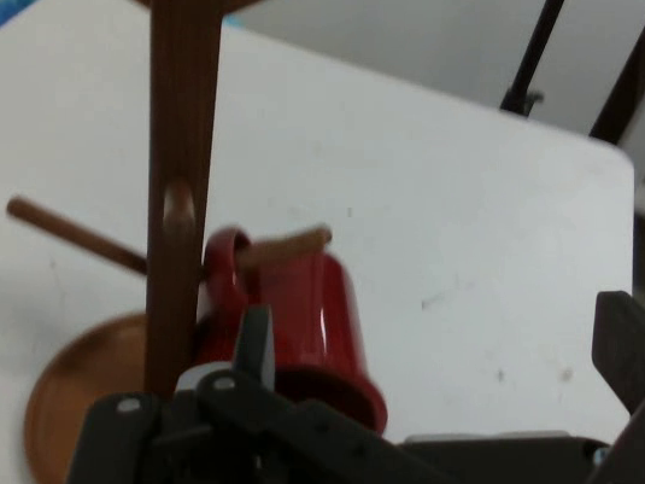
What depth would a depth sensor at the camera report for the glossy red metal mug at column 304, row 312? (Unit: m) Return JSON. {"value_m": 0.334}
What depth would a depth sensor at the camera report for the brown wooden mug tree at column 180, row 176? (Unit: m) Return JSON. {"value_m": 0.270}
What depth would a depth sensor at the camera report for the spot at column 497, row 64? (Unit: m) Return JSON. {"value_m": 1.092}
